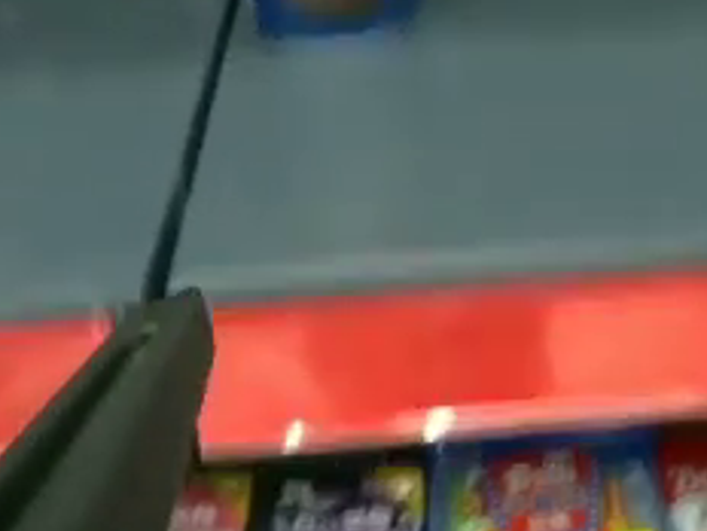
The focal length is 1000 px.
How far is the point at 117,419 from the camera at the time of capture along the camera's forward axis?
103mm

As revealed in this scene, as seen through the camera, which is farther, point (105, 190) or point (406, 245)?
point (105, 190)

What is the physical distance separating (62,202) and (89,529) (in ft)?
0.82

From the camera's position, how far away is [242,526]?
27.78 inches

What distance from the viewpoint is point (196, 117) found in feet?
1.19

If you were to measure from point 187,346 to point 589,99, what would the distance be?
25.0 centimetres

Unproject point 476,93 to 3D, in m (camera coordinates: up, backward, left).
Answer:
(0.058, -0.350, -0.044)

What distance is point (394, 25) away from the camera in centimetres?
39.1

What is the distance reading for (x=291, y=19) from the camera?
388 mm

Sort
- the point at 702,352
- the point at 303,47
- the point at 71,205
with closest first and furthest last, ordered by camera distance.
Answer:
1. the point at 702,352
2. the point at 71,205
3. the point at 303,47

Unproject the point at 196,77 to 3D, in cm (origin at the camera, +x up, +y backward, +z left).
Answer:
(6.6, -38.3, 5.4)

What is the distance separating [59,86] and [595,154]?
19.8 centimetres

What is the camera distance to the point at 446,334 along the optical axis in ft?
0.90

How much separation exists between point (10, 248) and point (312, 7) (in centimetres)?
14.0

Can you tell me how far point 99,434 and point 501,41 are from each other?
30.6cm

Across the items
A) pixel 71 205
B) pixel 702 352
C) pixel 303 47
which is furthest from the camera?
pixel 303 47

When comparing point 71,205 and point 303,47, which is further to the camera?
point 303,47

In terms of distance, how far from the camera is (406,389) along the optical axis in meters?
0.28

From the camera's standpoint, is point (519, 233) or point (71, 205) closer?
point (519, 233)

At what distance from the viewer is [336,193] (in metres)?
0.31

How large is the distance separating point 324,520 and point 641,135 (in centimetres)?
44.8

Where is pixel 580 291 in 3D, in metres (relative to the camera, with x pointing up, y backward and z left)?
(-0.007, -0.269, -0.063)

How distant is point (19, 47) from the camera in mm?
421
